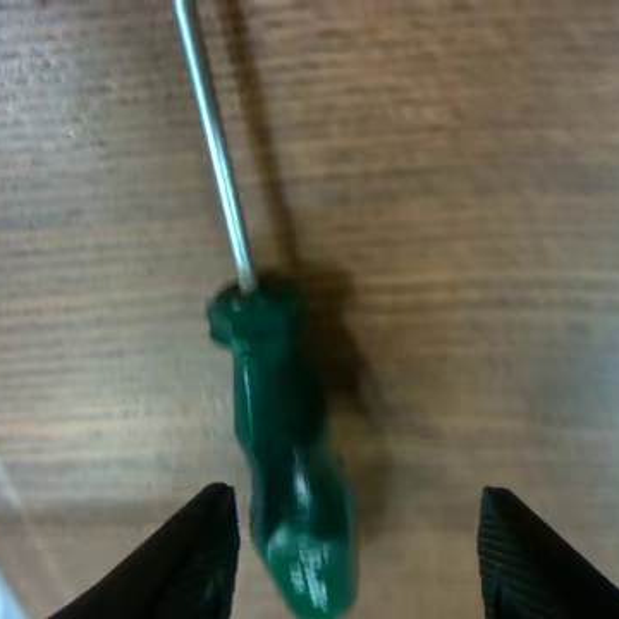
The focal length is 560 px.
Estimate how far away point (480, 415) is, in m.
0.11
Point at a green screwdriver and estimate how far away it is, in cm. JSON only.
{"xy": [301, 501], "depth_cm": 9.6}
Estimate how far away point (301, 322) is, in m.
0.09
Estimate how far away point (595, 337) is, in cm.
9.8
